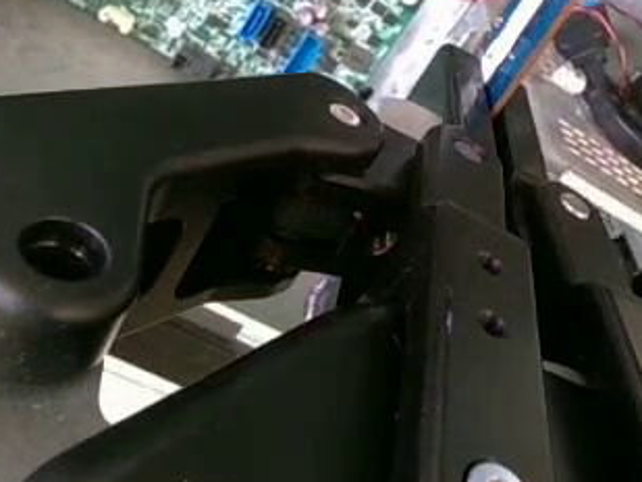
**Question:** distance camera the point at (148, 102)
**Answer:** 0.099 m.

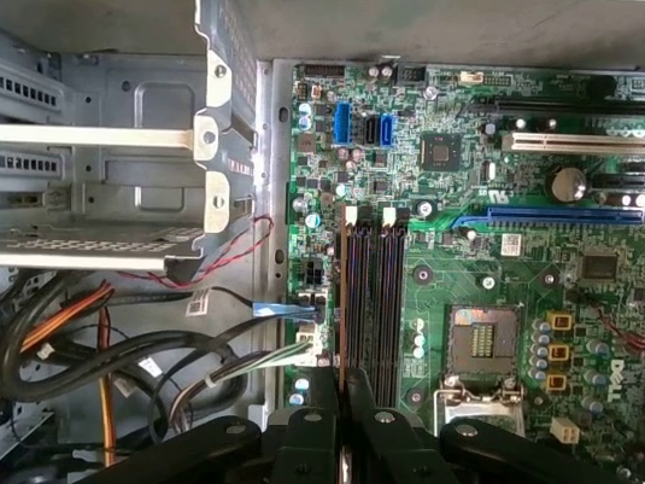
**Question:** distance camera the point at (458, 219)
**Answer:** 0.279 m.

